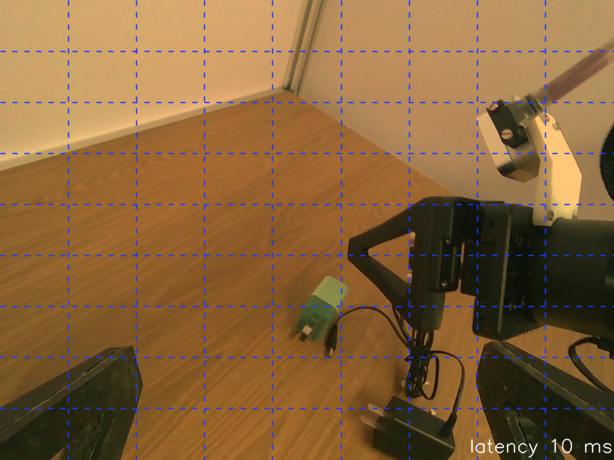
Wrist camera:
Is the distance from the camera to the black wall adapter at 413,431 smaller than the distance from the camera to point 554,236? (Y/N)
N
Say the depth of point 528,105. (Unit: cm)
In camera coordinates, point 528,105 has a depth of 19.1cm.
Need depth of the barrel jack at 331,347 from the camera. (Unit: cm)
The barrel jack at 331,347 lies at roughly 33.3cm from the camera.
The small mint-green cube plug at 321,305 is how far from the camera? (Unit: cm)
The image puts the small mint-green cube plug at 321,305 at a depth of 31.8cm.
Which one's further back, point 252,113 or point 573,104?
Between point 252,113 and point 573,104, the more distant from the lens is point 252,113.
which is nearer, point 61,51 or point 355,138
In the comparison between point 61,51 and point 355,138, the closer to the camera is point 61,51.
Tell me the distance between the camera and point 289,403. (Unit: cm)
From where the picture was taken, point 289,403 is about 29.4cm away.
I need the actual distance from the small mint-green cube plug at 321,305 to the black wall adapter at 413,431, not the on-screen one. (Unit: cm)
The Euclidean distance from the small mint-green cube plug at 321,305 to the black wall adapter at 413,431 measures 11.5cm.
